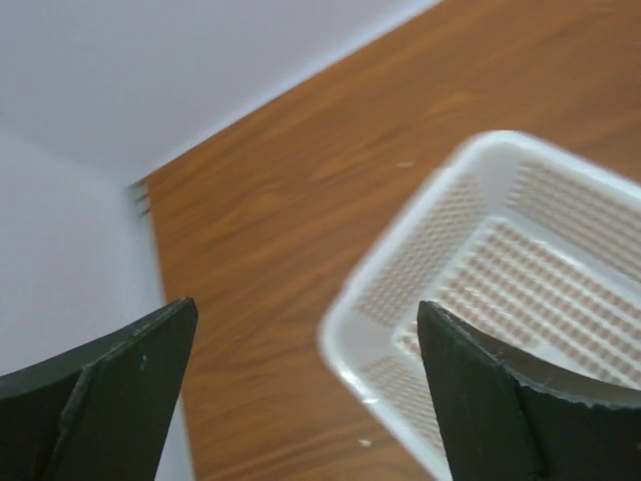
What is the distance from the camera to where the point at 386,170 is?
1.616 feet

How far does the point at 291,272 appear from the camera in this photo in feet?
1.64

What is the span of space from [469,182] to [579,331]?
178 millimetres

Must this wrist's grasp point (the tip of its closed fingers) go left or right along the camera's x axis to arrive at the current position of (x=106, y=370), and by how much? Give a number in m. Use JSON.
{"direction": "left", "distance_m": 0.039}

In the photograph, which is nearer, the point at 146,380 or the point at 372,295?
the point at 146,380

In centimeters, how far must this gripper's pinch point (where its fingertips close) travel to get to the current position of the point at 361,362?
23.6

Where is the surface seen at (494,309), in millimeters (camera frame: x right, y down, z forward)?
(174, 68, 404)

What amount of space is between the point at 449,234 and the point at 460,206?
1.36 inches

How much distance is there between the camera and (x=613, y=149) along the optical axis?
15.95 inches

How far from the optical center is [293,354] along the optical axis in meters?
0.47

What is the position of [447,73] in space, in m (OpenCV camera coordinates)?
(0.155, -0.219, 0.500)

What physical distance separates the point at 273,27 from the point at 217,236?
29.1 cm

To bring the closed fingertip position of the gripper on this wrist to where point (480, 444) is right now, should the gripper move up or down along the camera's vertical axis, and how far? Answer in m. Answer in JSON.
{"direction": "down", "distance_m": 0.020}

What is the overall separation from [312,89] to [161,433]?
0.54m

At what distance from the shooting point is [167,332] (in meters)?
0.12

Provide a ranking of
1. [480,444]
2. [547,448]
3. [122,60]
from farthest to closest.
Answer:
1. [122,60]
2. [480,444]
3. [547,448]

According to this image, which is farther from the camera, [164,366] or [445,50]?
[445,50]

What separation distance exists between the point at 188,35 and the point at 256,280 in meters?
0.32

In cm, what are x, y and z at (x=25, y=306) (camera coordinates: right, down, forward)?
(-32.9, 6.8, 42.1)

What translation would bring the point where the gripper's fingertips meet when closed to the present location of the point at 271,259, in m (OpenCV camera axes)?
(-0.064, -0.004, 0.367)

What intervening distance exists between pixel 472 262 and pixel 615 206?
14.2 centimetres

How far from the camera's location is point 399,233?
35.5 centimetres

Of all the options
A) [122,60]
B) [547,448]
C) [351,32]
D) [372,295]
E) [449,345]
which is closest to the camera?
[547,448]

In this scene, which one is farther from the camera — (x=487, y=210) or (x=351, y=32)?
(x=351, y=32)

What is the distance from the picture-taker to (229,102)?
0.59 metres

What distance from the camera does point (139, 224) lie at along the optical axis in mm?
631

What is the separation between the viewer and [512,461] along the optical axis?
0.07m
